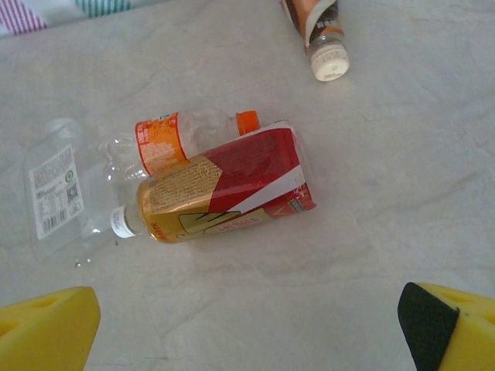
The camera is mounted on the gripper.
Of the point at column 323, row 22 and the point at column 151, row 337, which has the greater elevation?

The point at column 323, row 22.

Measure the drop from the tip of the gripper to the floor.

Approx. 168 mm.

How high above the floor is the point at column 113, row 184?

Approx. 43 mm.

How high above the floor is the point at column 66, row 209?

Approx. 51 mm.

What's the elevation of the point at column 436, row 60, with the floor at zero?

Approx. 0 mm.

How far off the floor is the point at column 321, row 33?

Approx. 35 mm.

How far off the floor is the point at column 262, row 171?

Approx. 66 mm.

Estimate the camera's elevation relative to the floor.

Approx. 261 mm.

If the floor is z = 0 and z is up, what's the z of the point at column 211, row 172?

Approx. 65 mm.

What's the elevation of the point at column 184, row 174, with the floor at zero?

Approx. 64 mm.

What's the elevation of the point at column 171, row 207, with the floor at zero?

Approx. 63 mm.

